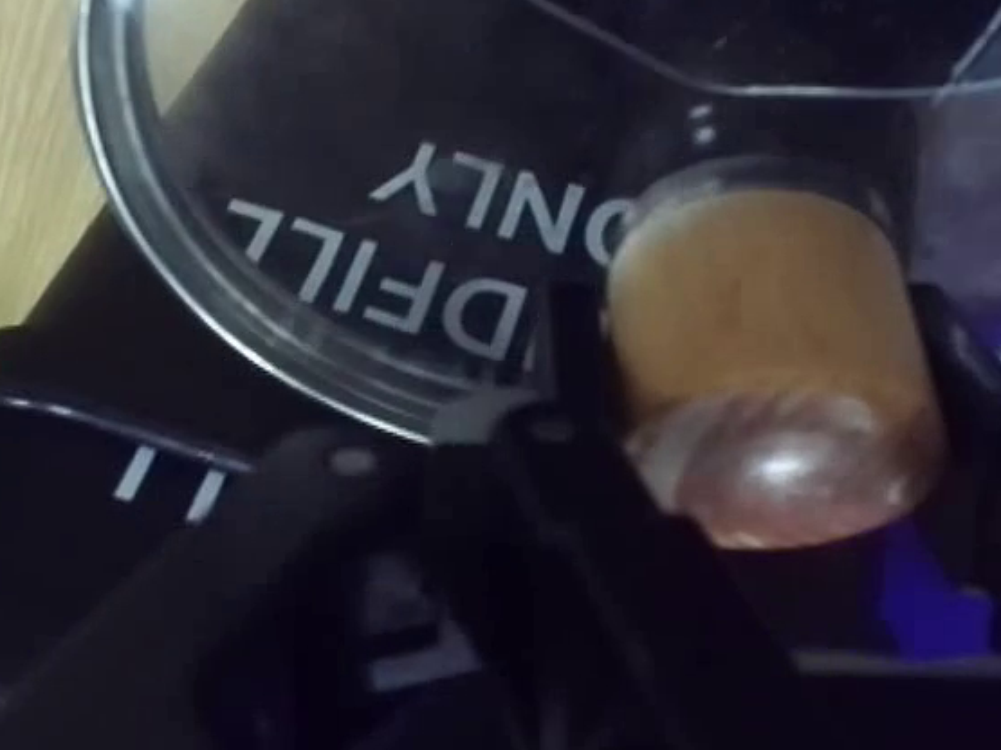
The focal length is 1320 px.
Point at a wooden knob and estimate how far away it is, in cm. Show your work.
Pixel: (787, 420)
Edges: (721, 186), (814, 544)
Apparent size = √((814 - 721)² + (544 - 186)²) = 370 px
Actual size ≈ 4.2 cm
Distance = focal length · actual size / apparent size = 1320 · 4.2 / 370 = 15.0 cm
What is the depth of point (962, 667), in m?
0.097
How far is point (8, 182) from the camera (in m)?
0.527
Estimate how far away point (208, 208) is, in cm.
18.2
